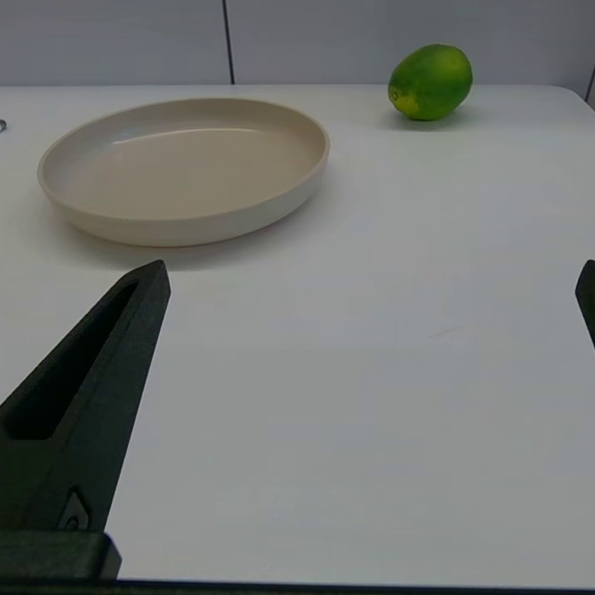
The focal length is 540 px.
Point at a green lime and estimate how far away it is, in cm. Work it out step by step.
Pixel: (430, 83)
Edge pixels: (395, 107), (468, 58)
Size in pixels = √((468 - 395)² + (107 - 58)²) = 88 px
True size ≈ 7.3 cm
Depth = focal length × true size / size in pixels = 540 × 7.3 / 88 = 44.8 cm
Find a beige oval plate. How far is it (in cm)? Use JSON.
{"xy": [184, 168], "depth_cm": 41.1}
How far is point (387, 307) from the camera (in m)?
0.29
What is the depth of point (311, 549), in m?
0.19
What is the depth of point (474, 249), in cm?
32.6
